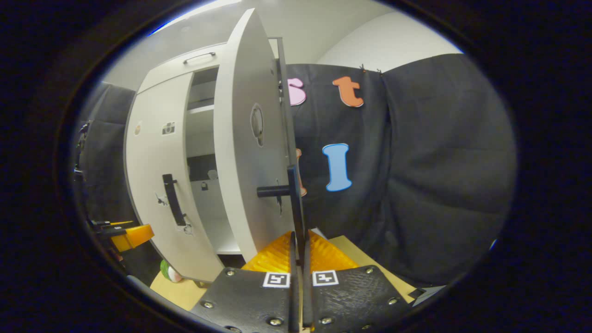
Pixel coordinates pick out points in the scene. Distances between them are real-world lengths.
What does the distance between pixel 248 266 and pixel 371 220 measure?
40.24 inches

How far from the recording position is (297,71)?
68.9 cm

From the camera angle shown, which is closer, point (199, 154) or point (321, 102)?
point (199, 154)

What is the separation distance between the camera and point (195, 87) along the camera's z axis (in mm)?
336

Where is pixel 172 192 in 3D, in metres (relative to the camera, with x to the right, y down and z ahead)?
(-0.252, 0.052, 0.220)

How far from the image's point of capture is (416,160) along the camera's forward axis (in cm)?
58.9

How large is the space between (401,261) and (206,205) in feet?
4.340

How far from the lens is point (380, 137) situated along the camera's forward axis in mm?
727

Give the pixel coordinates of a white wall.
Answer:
(393, 41)

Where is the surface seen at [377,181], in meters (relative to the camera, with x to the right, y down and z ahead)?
(0.489, 0.081, 0.794)

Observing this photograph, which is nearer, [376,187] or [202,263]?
[202,263]

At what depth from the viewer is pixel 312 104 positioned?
725 mm

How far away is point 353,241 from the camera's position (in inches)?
35.74

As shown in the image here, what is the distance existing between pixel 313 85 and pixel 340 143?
41.0cm

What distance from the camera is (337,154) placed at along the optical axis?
2.523ft

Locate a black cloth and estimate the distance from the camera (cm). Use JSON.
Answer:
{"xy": [416, 185], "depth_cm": 60.1}

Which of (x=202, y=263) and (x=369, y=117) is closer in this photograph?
(x=202, y=263)

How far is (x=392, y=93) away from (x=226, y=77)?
100.1 centimetres

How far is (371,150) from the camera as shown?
75.0 centimetres
